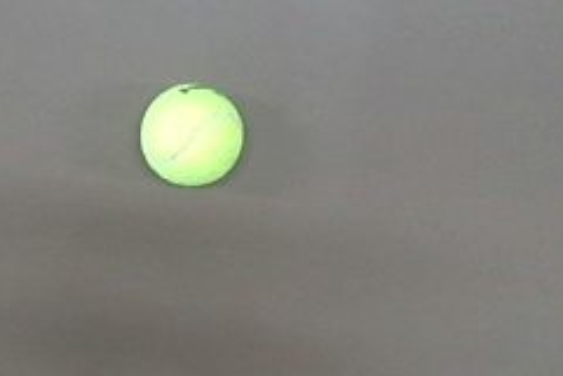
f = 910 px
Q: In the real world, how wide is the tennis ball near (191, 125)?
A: Just about 6.5 cm.
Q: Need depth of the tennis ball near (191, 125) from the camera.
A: I'd say 57.6 cm.
